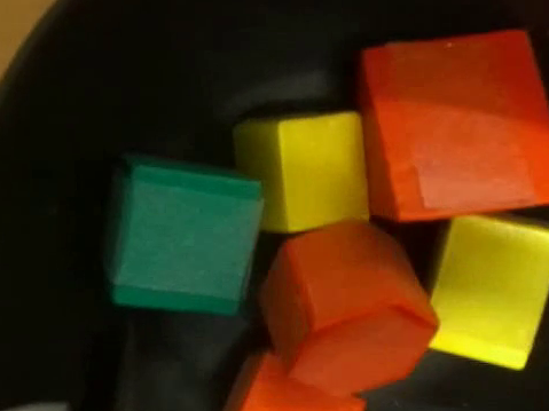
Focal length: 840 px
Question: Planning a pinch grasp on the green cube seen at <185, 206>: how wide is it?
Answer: To grasp the green cube seen at <185, 206>, the gripper must open about 1.3 inches.

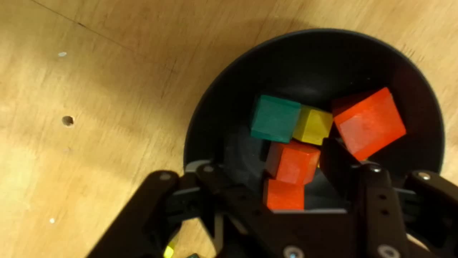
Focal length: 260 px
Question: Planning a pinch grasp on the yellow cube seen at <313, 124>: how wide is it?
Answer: To grasp the yellow cube seen at <313, 124>, the gripper must open about 1.0 inches.

